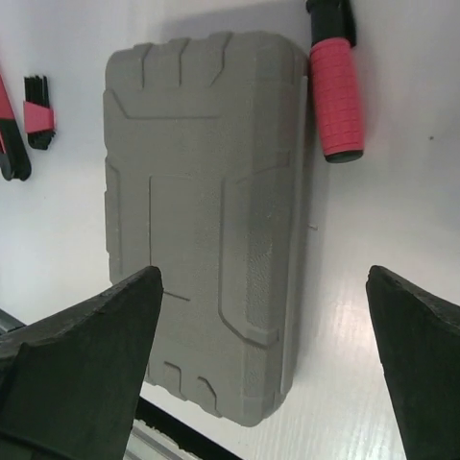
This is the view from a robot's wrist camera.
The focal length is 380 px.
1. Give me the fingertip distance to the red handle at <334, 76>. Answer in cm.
Approx. 10 cm
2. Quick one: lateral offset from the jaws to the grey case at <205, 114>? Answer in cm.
Left: 3 cm
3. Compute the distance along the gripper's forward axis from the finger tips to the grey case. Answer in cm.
Approx. 7 cm
